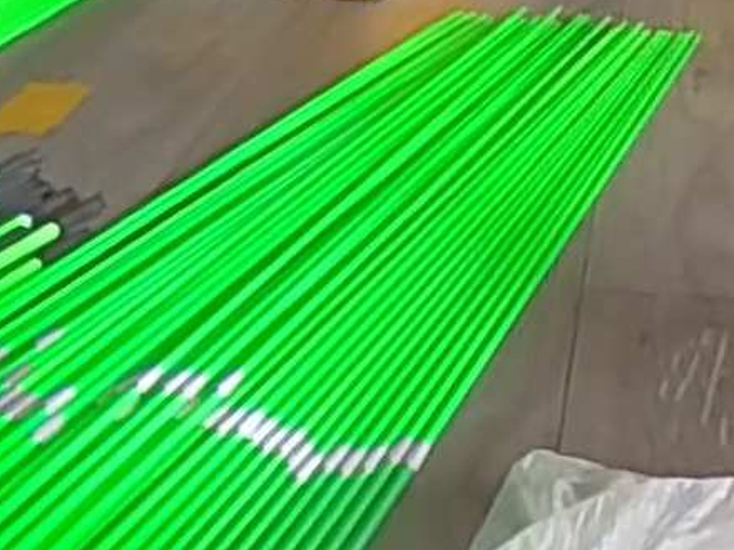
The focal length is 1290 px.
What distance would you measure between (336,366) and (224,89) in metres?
0.351

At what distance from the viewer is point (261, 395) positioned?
0.545m

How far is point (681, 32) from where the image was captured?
901 mm

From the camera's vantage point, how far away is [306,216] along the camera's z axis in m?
0.665

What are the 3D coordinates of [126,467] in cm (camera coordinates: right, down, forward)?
(-9.4, 7.5, 50.5)

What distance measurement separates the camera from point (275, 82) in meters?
0.878

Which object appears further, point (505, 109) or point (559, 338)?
point (505, 109)

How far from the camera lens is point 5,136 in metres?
0.782

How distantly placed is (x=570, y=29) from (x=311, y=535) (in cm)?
52.3

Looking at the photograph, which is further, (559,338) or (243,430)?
(559,338)

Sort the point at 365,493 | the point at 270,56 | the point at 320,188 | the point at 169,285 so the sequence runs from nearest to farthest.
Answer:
the point at 365,493, the point at 169,285, the point at 320,188, the point at 270,56

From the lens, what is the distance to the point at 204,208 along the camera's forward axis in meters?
0.685

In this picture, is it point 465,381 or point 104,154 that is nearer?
point 465,381

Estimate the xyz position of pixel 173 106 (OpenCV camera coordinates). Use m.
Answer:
(-0.127, -0.111, 0.842)

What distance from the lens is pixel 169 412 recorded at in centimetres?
53.1

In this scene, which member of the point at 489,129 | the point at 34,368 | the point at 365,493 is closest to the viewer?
the point at 365,493

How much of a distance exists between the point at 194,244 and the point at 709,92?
1.171ft

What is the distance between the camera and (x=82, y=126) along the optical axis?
807 millimetres

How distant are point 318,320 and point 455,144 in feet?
0.618

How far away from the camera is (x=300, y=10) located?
984 millimetres

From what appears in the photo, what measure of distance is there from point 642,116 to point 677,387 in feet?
0.885

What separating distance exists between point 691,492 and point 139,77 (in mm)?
586

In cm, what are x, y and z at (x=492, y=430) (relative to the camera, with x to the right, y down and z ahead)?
(5.1, 6.4, 53.5)
